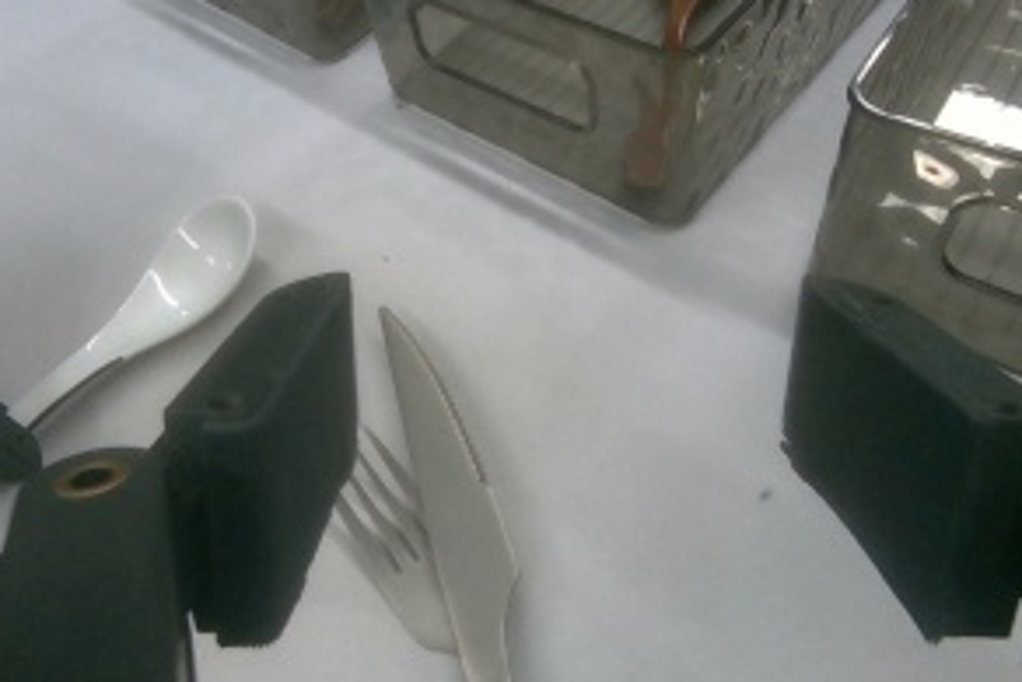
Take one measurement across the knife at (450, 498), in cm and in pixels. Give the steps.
True size ≈ 2.0 cm
Opposite edges: (421, 506), (489, 489)
Apparent size = √((489 − 421)² + (506 − 489)²) = 70 px
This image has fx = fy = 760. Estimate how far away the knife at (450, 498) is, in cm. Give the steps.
Depth = focal length × true size ÷ apparent size = 760 × 2.0 ÷ 70 = 21.7 cm
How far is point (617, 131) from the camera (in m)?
0.251
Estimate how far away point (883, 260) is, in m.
0.221
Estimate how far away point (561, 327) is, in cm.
25.4
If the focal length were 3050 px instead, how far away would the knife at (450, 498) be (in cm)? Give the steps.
Depth = focal length × true size ÷ apparent size = 3050 × 2.0 ÷ 70 = 87.1 cm
